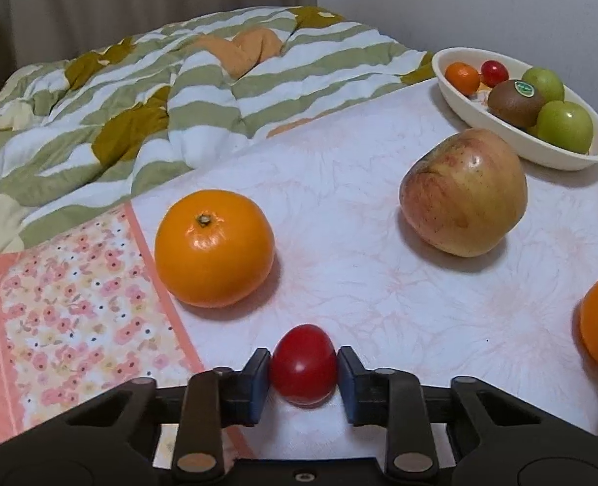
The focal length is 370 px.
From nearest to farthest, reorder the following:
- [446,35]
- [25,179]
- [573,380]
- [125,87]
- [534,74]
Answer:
1. [573,380]
2. [534,74]
3. [25,179]
4. [125,87]
5. [446,35]

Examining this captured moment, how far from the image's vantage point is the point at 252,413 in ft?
0.338

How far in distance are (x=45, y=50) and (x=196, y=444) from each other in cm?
134.2

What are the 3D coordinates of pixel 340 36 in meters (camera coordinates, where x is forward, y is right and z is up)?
(0.837, 0.103, 0.533)

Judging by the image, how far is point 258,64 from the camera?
0.765m

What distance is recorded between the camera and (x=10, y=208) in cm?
46.0

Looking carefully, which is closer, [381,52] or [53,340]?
[53,340]

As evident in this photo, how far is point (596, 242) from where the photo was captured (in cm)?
21.5

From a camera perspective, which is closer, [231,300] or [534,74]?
[231,300]

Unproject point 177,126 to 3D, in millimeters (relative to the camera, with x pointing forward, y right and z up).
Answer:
(513, -181, 177)

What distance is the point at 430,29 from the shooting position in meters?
0.900

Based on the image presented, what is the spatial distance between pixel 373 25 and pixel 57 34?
105.5 centimetres

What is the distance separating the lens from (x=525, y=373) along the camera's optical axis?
0.157 m

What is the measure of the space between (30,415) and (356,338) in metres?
0.179

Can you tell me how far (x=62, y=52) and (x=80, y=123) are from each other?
0.615 metres

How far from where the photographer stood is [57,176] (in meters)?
0.515

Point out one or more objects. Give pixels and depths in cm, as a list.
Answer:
- orange (214, 248): 15.7 cm
- small red tomato (304, 364): 13.8 cm
- large apple (464, 192): 16.0 cm
- worktop (355, 275): 19.5 cm

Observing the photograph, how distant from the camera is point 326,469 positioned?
0.193 ft
